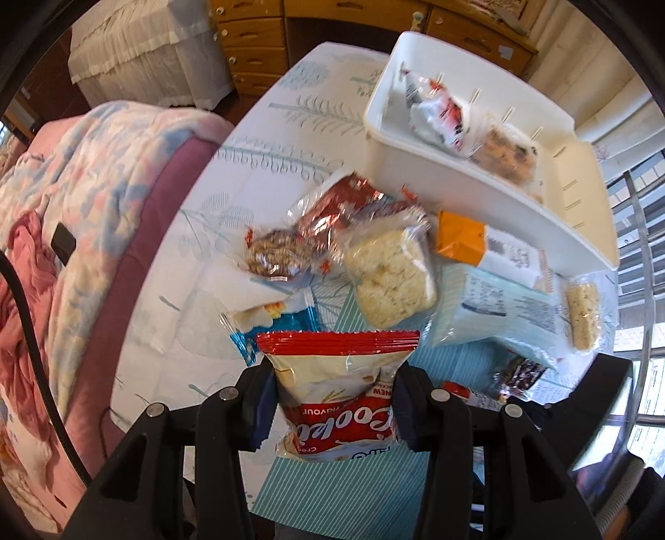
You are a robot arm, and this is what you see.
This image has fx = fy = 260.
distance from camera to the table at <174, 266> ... 222 mm
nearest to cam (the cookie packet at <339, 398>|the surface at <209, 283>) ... The cookie packet at <339, 398>
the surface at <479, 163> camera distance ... 233 mm
